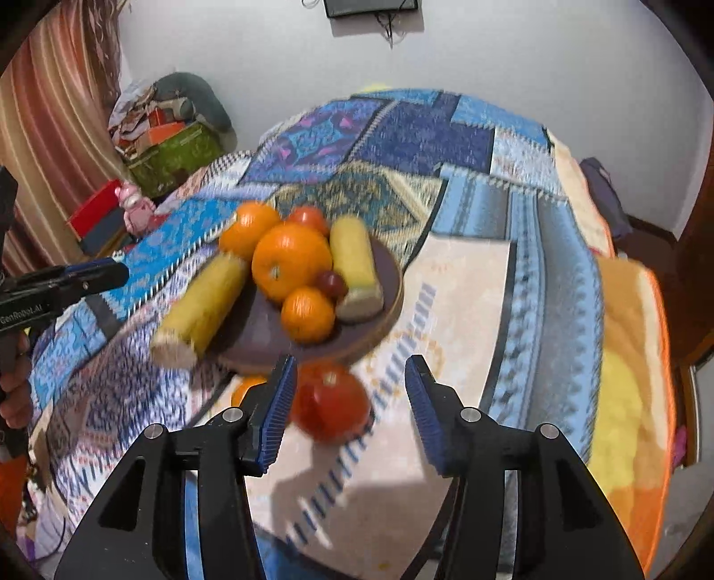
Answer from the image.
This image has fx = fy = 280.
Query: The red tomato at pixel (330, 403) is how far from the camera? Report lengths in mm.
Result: 135
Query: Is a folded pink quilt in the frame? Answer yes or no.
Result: No.
